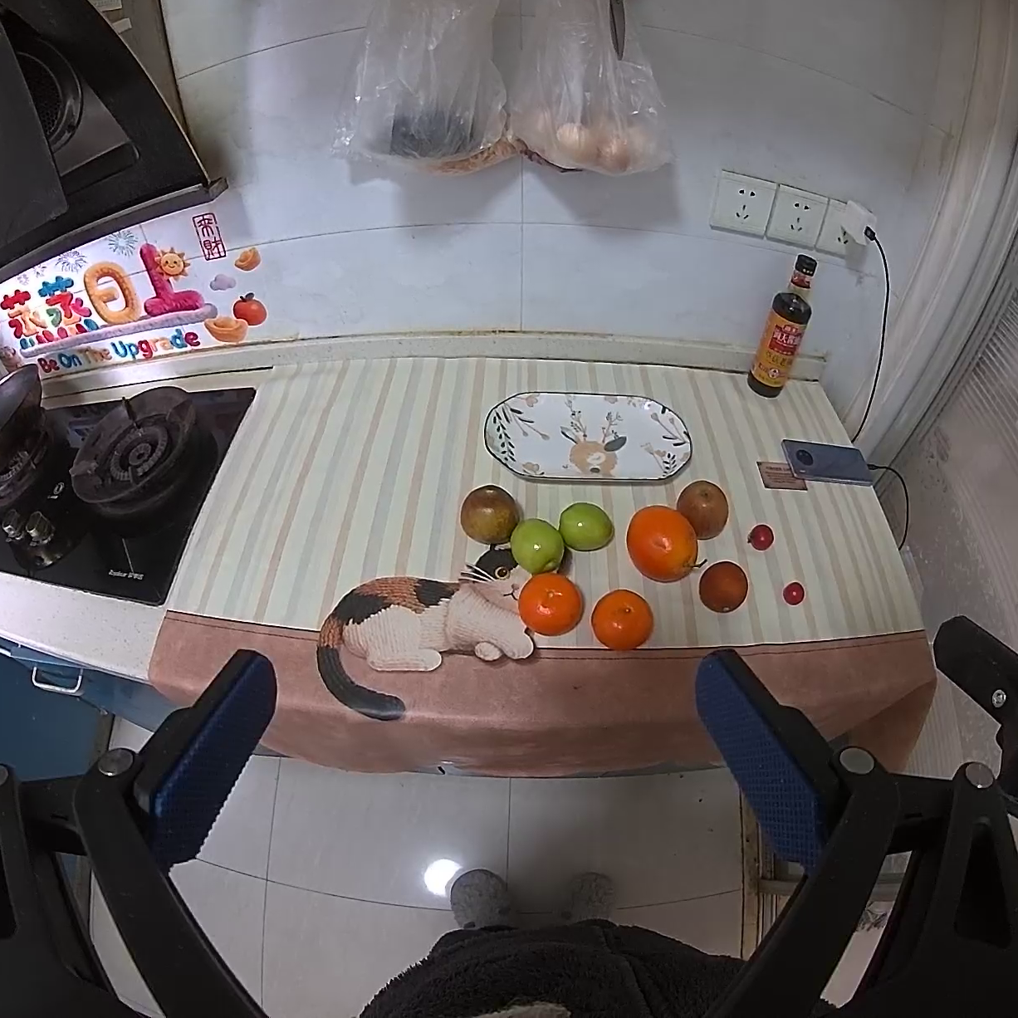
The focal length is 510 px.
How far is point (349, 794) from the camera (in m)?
1.07
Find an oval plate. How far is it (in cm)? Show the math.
Position in the image: (588, 436)
Endpoints: (482, 436), (690, 438)
Apparent span = sqrt((690 - 482)**2 + (438 - 436)**2) = 208 px
Actual span ~ 28.2 cm
Depth = focal length * actual span / apparent span = 510 * 28.2 / 208 = 69.1 cm
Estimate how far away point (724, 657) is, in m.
0.10
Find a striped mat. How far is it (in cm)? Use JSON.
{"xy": [348, 454], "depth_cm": 67.9}
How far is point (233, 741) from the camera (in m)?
0.09
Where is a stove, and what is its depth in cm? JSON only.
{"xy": [98, 486], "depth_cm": 62.5}
